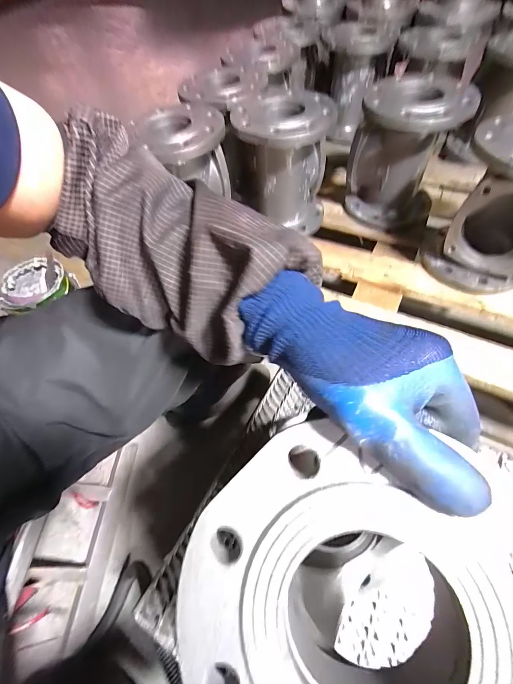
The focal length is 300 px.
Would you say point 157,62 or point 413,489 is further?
point 157,62

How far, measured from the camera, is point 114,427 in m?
0.313

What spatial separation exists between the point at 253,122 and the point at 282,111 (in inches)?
2.61

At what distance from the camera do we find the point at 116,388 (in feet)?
0.933

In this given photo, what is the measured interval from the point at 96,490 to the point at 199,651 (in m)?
0.494

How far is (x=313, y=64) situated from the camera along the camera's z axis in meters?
0.814

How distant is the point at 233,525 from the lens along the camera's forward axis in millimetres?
162

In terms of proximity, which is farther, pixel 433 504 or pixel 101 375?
pixel 101 375

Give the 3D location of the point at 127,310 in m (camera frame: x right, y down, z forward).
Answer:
(-0.095, -0.023, 0.218)

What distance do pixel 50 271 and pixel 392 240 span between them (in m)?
0.809

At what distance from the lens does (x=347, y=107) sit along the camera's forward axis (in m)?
0.844

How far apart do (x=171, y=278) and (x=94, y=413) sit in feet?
0.556

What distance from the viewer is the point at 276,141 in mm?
500

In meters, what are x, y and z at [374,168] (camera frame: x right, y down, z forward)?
(0.253, -0.372, 0.631)

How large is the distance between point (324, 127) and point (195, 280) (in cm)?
47.1

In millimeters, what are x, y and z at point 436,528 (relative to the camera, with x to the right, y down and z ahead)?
(89, 92, 145)

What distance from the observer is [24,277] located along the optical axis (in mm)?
760

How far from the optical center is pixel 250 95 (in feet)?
1.925

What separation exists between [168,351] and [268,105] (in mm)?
558

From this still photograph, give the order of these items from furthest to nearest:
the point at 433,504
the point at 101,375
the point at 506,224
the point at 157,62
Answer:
the point at 157,62 → the point at 506,224 → the point at 101,375 → the point at 433,504

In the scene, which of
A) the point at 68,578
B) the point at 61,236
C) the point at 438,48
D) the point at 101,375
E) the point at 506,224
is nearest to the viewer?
the point at 61,236

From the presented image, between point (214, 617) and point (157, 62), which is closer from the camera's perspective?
point (214, 617)

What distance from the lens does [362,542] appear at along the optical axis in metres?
0.299
